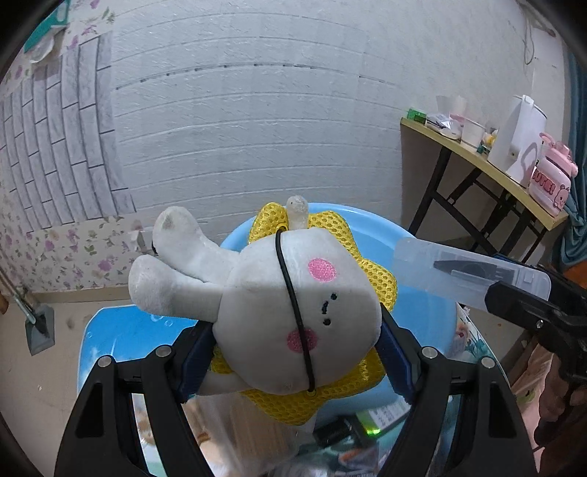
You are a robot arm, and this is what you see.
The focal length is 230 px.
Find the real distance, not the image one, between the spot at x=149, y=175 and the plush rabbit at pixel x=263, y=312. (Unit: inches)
about 26.0 inches
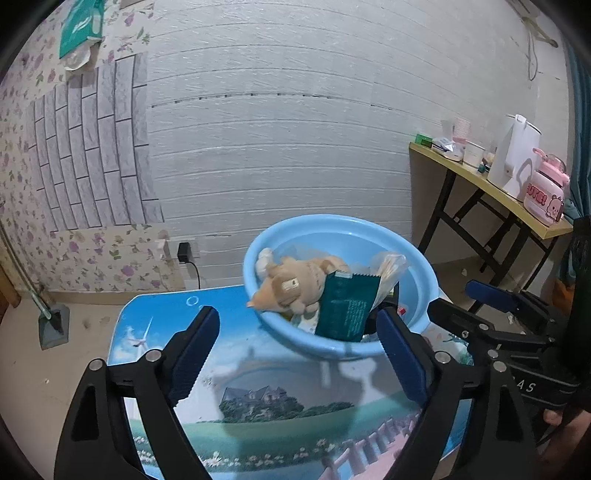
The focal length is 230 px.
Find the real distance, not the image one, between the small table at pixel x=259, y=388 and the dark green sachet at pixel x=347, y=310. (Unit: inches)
about 5.6 inches
